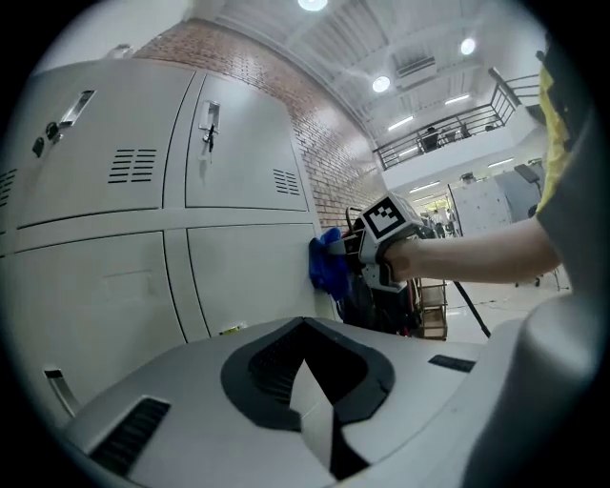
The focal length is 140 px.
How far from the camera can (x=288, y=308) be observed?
0.821 feet

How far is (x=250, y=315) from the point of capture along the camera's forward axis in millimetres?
200

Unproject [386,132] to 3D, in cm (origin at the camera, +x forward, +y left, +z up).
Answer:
(403.0, -292.5, 401.0)

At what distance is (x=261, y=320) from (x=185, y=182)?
0.246 meters

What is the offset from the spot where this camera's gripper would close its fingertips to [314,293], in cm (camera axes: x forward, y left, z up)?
(19.4, -1.1, -5.5)

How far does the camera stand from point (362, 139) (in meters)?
3.583

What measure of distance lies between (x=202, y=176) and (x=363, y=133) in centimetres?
597.1

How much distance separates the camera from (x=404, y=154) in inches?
154.96

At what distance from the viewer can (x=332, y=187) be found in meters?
1.388

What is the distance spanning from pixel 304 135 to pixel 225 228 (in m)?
1.518

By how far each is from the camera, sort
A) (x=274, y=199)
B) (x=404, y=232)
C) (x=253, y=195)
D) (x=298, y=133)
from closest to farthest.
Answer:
1. (x=404, y=232)
2. (x=253, y=195)
3. (x=274, y=199)
4. (x=298, y=133)

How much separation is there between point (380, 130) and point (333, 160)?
470.6cm

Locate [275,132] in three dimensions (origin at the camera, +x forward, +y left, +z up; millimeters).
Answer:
(335, 81, 306)

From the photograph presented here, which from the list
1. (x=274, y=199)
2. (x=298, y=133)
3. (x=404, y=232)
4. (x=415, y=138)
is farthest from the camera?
(x=415, y=138)

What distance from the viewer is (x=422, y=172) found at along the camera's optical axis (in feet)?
11.191

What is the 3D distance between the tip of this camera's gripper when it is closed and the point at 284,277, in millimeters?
158

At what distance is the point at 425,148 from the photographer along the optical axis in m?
3.376

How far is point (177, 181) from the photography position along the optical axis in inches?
6.35

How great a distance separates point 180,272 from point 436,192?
6.477 m

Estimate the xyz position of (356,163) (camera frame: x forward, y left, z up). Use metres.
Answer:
(2.322, -0.929, 1.453)

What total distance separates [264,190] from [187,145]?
6.48 inches

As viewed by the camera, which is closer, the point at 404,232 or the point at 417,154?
the point at 404,232

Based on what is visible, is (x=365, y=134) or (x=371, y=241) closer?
(x=371, y=241)

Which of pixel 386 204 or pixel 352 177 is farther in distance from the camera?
pixel 352 177

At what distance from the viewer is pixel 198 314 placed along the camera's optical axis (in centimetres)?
15.2

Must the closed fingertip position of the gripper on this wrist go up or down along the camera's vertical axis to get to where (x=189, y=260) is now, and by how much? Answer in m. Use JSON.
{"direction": "up", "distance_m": 0.031}

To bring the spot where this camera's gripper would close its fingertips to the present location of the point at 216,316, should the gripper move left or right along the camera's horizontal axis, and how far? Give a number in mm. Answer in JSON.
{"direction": "left", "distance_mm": 129}
